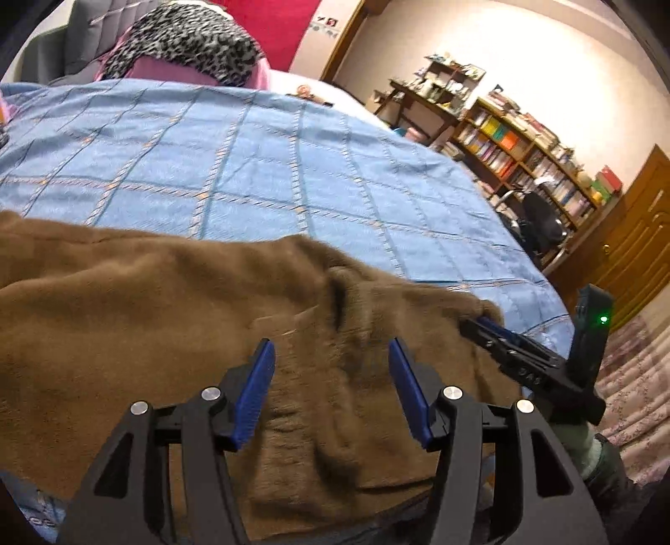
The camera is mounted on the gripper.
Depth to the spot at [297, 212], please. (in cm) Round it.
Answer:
34 cm from the camera.
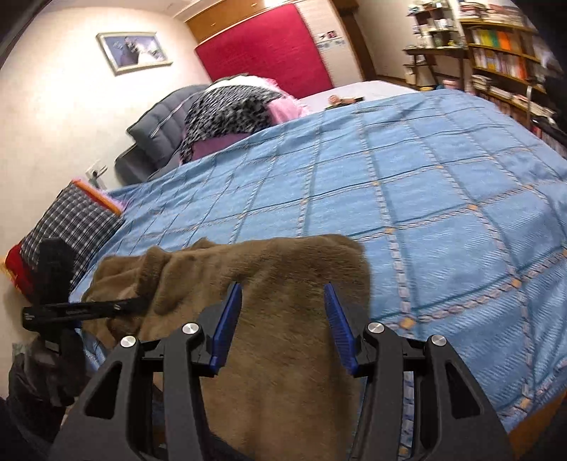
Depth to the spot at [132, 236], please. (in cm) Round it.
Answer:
60 cm from the camera.
